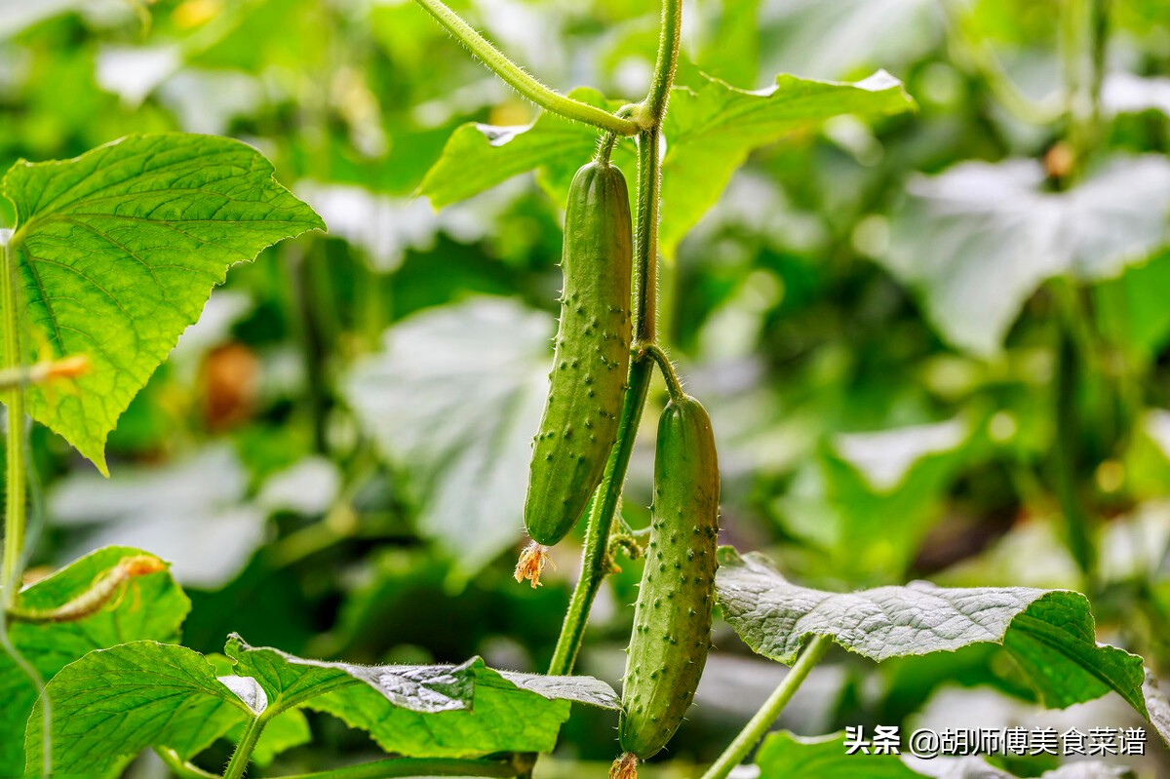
Seen from the camera, the hanging cucumber at (584, 353) lies at a depth of 44.8 centimetres.
From where the picture was taken, the background leaf at (930, 627) is about 45.3 centimetres away.
In camera coordinates, the large green leaf at (279, 686) has a depth of 45.3 centimetres.
The distance from the large green leaf at (279, 686) to the green leaf at (688, 141) is 20.9 centimetres.
Of the green leaf at (688, 141) and the point at (247, 175), nearest the camera position is the point at (247, 175).
The range from the camera to the point at (585, 267) is 45.2 centimetres.
The direct distance between the background leaf at (930, 627) and the point at (65, 252) works out to 25.8 centimetres.
